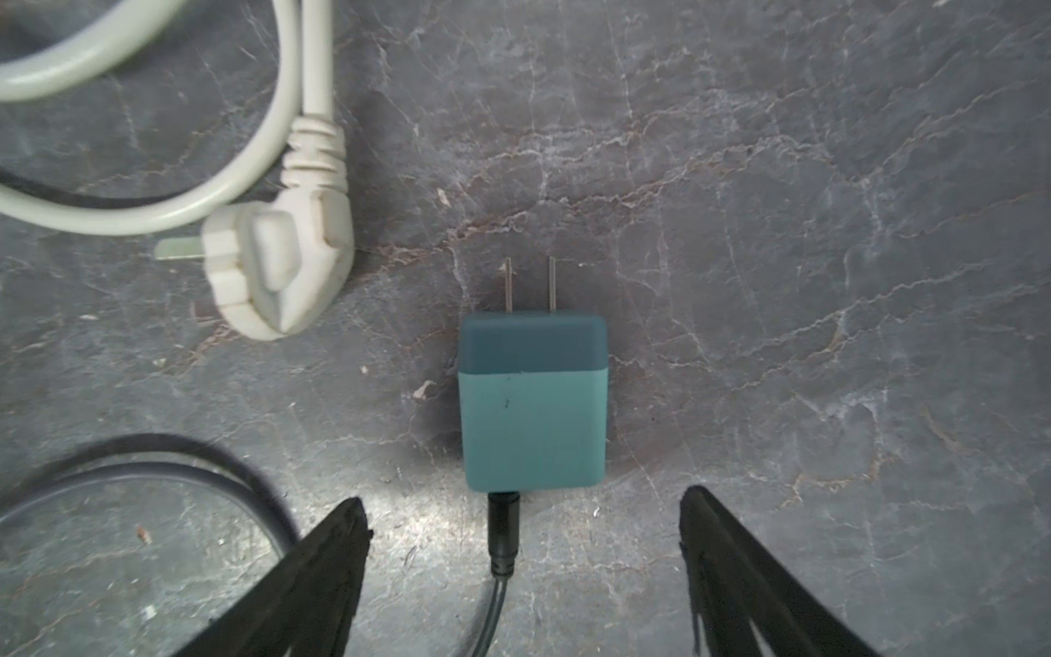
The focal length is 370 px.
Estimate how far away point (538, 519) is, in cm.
13.0
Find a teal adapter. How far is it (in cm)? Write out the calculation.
Position in the image: (534, 359)
Opposite edges: (458, 375), (607, 375)
Size in pixels = 607 - 458 = 149 px
Real size ~ 4.0 cm
Depth = focal length * real size / size in pixels = 370 * 4.0 / 149 = 9.9 cm
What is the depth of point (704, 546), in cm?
8.5
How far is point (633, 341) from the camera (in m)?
0.128
